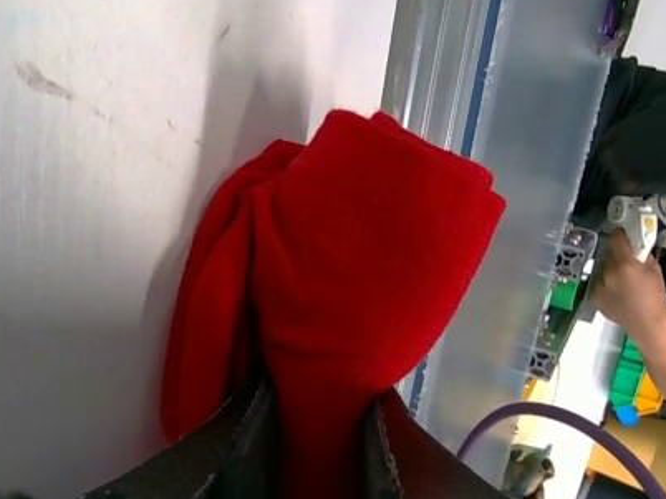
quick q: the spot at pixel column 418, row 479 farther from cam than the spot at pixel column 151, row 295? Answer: No.
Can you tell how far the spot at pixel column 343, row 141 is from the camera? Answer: ~120 millimetres.
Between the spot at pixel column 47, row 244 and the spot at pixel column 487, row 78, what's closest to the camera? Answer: The spot at pixel column 47, row 244.
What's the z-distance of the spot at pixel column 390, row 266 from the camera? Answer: ~116 millimetres.
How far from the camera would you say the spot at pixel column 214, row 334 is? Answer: ~119 millimetres.
